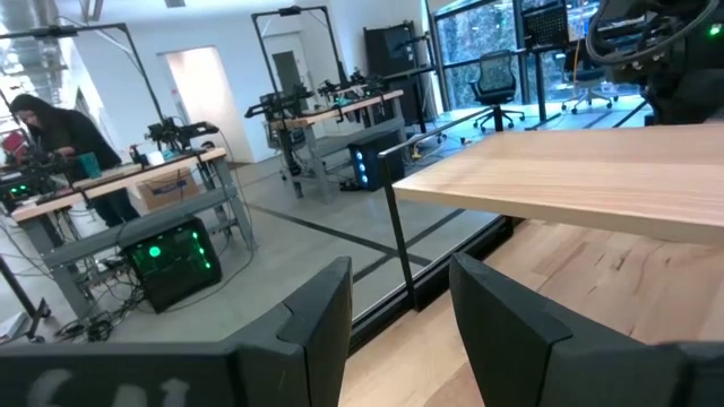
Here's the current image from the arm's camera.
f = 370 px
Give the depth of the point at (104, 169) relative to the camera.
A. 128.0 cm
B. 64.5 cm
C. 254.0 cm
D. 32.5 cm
C. 254.0 cm
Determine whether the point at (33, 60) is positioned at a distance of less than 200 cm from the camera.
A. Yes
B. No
B. No
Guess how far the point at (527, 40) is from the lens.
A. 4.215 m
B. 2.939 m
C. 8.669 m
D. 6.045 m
A. 4.215 m
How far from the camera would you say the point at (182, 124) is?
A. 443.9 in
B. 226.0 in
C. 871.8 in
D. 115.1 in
D. 115.1 in
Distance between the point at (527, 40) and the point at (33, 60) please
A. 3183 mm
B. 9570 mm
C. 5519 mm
C. 5519 mm
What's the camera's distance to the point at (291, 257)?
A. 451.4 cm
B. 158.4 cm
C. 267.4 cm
C. 267.4 cm
